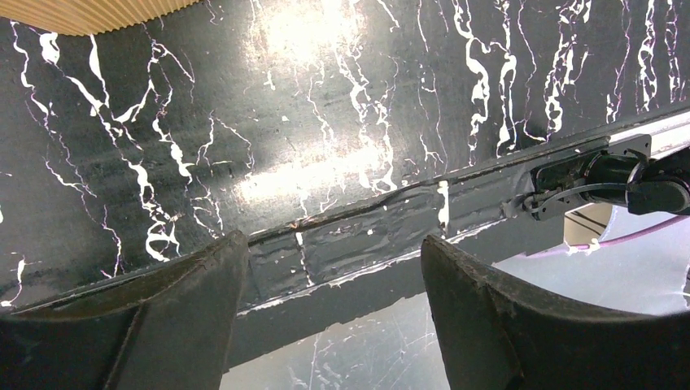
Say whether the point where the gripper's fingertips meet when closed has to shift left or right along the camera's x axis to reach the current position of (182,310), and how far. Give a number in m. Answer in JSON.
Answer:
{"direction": "left", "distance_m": 0.038}

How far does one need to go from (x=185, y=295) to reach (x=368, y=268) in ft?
1.006

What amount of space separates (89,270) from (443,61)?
1.254ft

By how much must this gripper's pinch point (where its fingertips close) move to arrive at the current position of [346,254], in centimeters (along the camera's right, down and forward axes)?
(1.0, 4.2, 22.5)

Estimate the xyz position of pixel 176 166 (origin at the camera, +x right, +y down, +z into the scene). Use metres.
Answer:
(-0.139, -0.028, 0.300)

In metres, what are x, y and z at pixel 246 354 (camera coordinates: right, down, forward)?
(-0.095, 0.161, 0.361)

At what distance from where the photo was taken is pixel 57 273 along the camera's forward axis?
0.289m

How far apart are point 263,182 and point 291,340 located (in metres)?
0.175

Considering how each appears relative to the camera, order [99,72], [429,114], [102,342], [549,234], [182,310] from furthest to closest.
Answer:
[549,234] > [429,114] > [99,72] > [182,310] > [102,342]

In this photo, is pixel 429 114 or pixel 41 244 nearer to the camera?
pixel 41 244

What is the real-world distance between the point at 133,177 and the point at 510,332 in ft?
0.996

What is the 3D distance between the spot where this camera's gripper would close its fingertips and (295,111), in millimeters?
201

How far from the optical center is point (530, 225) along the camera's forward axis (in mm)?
448

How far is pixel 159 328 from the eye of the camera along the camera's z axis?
7.8 centimetres

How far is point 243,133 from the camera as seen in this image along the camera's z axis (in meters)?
0.312

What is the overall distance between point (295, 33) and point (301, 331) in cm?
29.6

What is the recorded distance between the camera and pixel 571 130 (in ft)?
1.424

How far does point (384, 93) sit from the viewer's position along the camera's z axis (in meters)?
0.345

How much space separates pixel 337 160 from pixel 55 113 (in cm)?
23.0

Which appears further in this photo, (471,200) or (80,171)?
(471,200)

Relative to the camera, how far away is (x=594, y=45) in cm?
41.6

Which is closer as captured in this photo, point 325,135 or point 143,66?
point 143,66

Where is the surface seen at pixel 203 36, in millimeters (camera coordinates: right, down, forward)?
(-110, -132, 284)

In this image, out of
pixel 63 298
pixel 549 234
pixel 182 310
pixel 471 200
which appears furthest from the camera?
pixel 549 234

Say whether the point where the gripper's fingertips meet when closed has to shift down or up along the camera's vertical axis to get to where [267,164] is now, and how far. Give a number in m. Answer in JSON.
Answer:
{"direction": "up", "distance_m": 0.049}

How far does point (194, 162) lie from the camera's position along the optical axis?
304mm

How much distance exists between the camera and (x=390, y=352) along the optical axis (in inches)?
16.65
